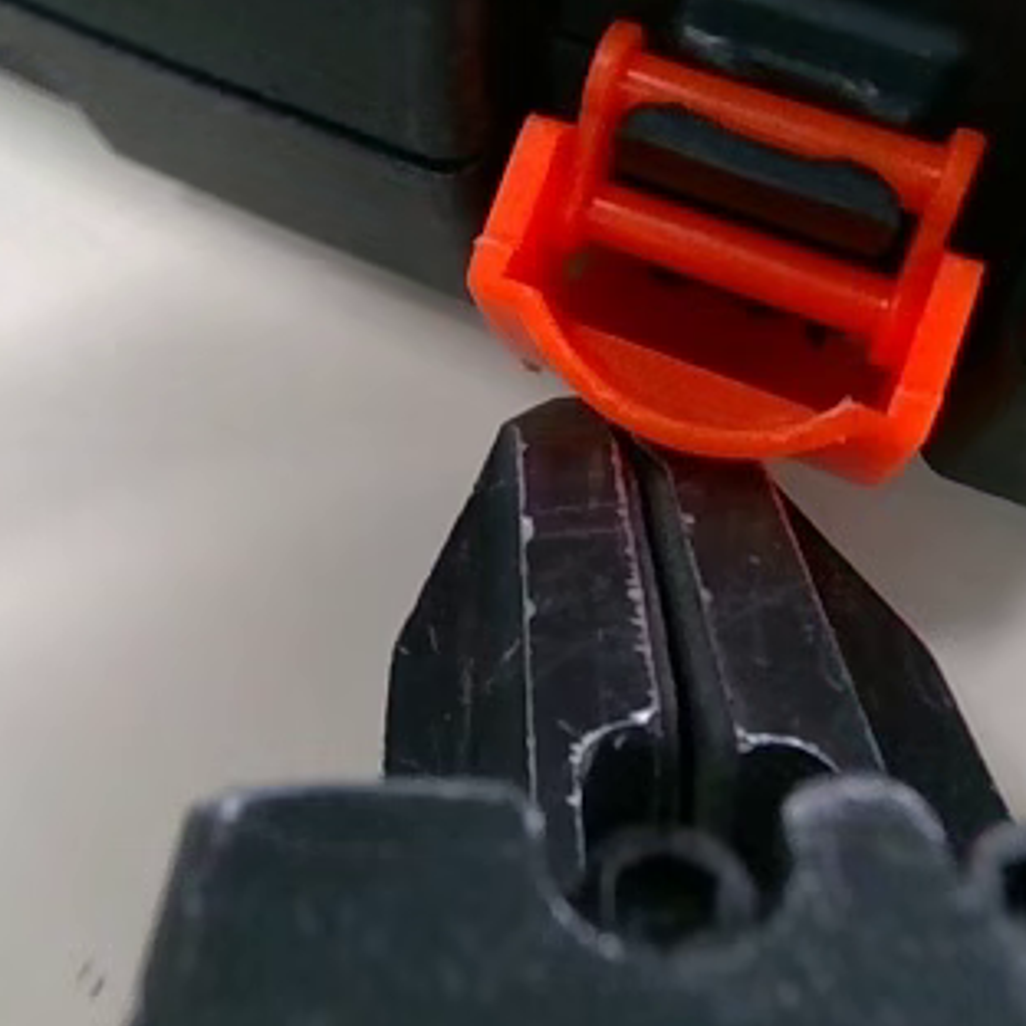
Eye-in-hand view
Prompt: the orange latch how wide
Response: about 0.027 metres

